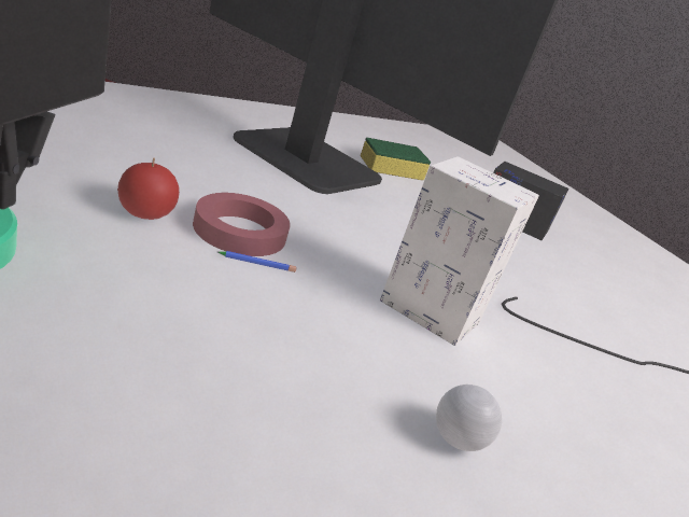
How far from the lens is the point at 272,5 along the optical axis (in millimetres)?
1050

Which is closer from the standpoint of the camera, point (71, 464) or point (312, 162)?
point (71, 464)

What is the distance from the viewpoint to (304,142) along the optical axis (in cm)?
103.1

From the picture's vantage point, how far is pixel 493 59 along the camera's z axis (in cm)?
83.0

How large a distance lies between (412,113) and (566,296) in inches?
13.33

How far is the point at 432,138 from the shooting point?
1.414 meters

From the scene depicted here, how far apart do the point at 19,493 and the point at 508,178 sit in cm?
84.9

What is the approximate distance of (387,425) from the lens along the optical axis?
0.564 metres

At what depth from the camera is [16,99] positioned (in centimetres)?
25.8

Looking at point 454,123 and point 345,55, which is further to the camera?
point 345,55

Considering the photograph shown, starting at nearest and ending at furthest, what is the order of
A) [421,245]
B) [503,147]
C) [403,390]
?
[403,390], [421,245], [503,147]

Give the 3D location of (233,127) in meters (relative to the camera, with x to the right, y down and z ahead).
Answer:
(-0.192, -0.226, 1.110)

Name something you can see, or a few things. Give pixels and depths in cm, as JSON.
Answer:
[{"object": "monitor", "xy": [395, 64], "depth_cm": 92.4}, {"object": "ball", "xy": [468, 417], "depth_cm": 53.4}, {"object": "pen", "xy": [258, 261], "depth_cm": 73.4}, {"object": "box", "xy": [457, 247], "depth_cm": 67.4}]

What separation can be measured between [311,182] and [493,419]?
1.734 ft

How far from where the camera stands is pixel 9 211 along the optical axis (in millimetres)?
622

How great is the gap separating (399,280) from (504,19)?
0.365 metres

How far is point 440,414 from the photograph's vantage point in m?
0.551

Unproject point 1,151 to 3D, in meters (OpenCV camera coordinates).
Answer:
(-0.156, -0.049, 0.292)
